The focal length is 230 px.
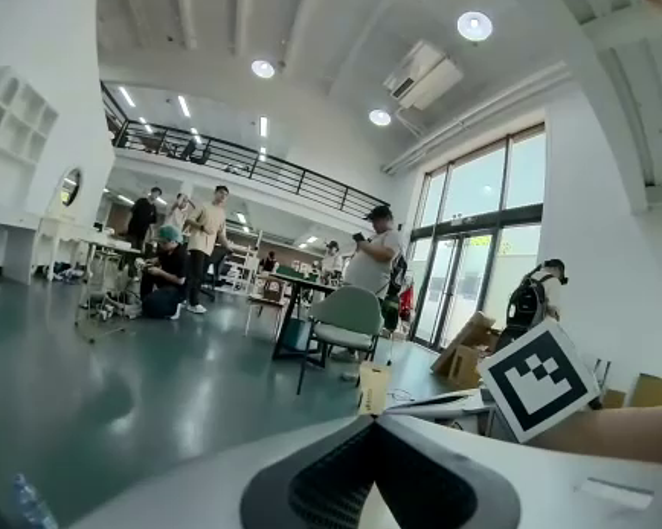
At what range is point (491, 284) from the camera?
318.8 centimetres

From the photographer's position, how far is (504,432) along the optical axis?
10.4cm

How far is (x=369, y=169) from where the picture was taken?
6740 mm

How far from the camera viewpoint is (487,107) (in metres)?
3.410

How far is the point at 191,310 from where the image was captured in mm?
2968

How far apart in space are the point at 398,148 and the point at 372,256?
19.701 feet

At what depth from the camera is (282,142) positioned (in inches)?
274.55

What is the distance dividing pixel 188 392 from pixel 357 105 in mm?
7169

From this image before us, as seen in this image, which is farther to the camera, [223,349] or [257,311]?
[257,311]

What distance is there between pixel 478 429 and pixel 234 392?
1.473 metres

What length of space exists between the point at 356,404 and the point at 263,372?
74.2 centimetres

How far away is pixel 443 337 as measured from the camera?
3832 millimetres

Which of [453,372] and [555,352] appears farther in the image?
[453,372]

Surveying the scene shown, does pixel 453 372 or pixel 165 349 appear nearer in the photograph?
pixel 165 349

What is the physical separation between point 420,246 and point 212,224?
4366 mm

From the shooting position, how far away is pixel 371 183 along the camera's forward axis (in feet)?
22.158

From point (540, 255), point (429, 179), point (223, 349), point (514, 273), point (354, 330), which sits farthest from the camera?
point (429, 179)

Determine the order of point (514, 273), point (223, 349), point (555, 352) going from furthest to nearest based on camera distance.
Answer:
point (514, 273) > point (223, 349) > point (555, 352)

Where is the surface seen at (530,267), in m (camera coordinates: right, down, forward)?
(2.861, -0.058, 2.618)

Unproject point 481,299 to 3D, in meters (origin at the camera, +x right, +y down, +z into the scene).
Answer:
(2.450, 0.519, 3.242)

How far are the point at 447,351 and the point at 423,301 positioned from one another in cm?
231.1

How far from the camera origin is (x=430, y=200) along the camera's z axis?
550.1 cm

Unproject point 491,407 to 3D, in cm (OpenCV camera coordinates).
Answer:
(11.2, 9.9, 11.7)
